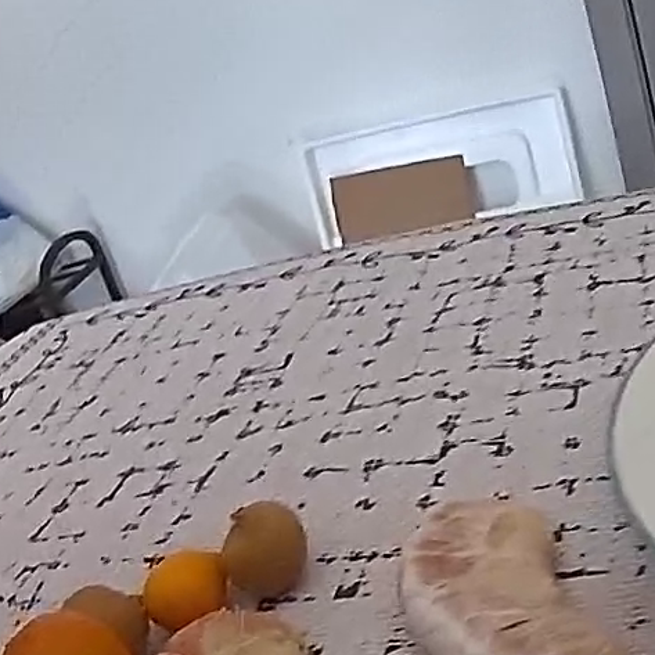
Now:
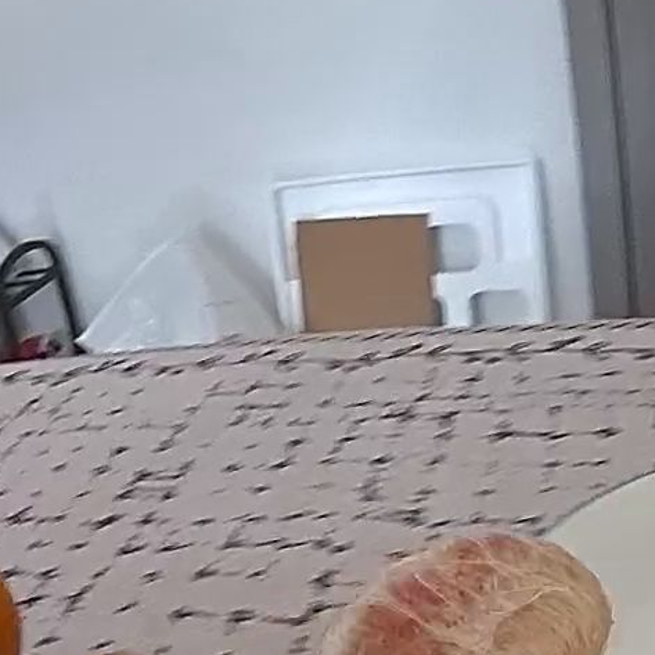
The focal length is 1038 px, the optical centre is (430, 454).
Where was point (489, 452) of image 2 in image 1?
[585, 300]
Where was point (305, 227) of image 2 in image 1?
[340, 184]
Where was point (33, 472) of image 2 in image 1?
[135, 389]
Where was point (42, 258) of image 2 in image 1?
[83, 248]
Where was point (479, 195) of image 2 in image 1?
[509, 131]
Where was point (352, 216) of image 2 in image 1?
[386, 166]
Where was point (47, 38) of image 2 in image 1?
[61, 33]
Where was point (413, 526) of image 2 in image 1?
[525, 369]
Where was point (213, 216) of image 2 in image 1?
[249, 185]
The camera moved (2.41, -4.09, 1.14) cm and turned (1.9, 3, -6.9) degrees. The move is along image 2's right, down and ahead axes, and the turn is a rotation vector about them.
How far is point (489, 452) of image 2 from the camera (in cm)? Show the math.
In image 1: (585, 300)
Lens distortion: small
Without the rotation = (585, 300) rotated by (-1.9, -3, 6.9) degrees = (545, 352)
Disparity in y = 352 - 452 = -100 px
Pixels from centre = 352 - 454 = -102 px
Depth = (focal length * move down - pixels from centre * move ahead) / disparity = (1038 * (-4.09) - (-102) * 1.14) / (-100) = (-4245.42 - (-116.28)) / (-100) = -4129.14 / (-100) = 41.3 cm
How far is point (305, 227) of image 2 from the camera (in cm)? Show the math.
In image 1: (340, 184)
Lens distortion: too large to triangulate
Estimated depth: about 175.0 cm
